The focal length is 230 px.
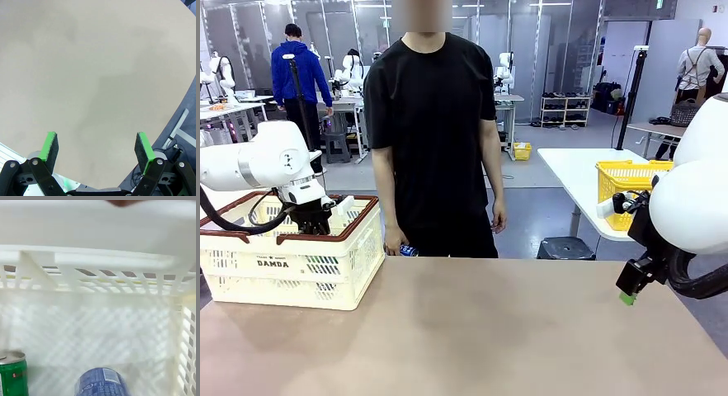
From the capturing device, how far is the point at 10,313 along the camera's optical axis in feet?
0.734

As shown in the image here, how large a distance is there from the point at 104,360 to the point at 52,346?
5.7 centimetres

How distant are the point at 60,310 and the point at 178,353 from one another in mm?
125

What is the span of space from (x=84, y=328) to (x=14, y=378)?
0.085 m

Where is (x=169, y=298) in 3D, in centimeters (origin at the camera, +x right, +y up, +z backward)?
(7.1, 0.0, -22.6)

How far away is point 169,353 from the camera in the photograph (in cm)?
23.7

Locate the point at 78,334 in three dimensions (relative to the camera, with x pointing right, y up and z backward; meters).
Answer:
(-0.020, -0.037, -0.234)

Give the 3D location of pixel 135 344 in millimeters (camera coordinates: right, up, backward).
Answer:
(39, -49, -240)

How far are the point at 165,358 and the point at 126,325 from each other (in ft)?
0.194

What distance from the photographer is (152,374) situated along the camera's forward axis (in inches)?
9.46

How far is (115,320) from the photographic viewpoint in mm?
231

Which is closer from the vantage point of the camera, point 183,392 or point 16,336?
point 183,392

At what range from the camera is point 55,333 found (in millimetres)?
233

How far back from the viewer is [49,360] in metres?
0.241

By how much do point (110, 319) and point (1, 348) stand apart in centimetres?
12.1

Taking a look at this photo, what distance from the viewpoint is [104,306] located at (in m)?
0.227

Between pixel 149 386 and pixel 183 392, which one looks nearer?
pixel 183 392

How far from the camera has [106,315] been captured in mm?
230

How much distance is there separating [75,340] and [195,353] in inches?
4.68

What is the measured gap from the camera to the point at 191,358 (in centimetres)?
18.9

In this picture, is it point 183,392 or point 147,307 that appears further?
point 147,307
